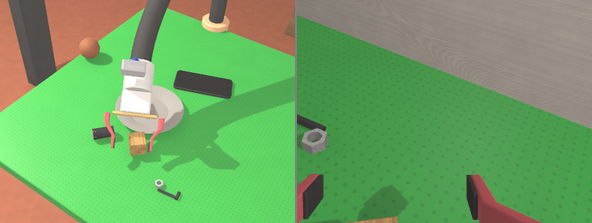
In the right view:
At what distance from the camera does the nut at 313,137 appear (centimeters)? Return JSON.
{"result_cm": 21.9}
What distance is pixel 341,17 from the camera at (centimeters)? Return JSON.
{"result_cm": 77.8}
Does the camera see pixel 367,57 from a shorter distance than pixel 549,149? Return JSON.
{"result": false}
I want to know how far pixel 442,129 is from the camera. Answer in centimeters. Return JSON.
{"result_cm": 24.8}
